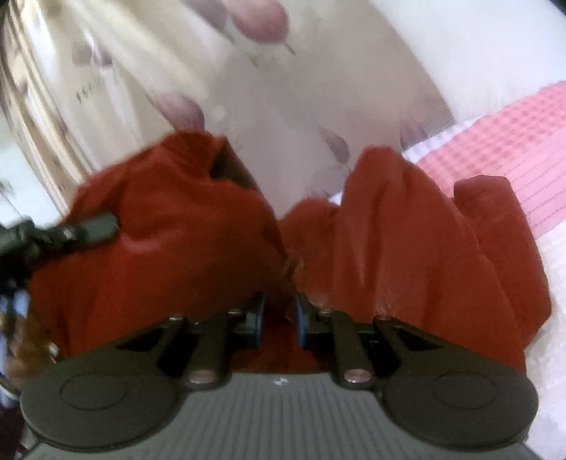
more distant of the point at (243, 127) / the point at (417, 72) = point at (243, 127)
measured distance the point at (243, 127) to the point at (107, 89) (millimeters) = 506
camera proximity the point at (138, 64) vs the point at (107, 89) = point at (138, 64)
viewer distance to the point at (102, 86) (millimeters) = 585
